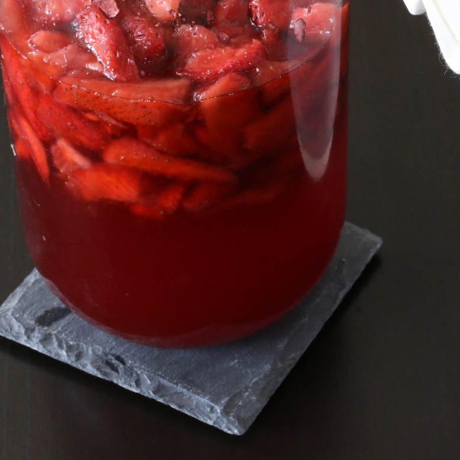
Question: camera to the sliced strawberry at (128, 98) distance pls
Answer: Approximately 0.55 metres

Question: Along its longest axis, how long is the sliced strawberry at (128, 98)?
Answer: Approximately 0.04 metres

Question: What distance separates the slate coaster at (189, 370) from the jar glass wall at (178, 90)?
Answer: Approximately 0.12 metres

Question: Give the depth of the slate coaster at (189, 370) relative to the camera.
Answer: Approximately 0.62 metres

